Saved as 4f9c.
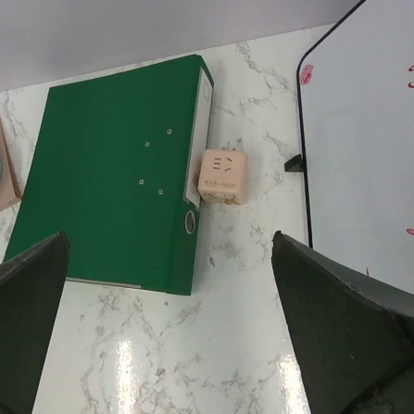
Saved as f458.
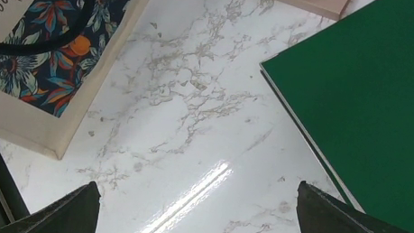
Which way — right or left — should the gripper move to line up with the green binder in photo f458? right
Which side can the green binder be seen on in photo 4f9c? left
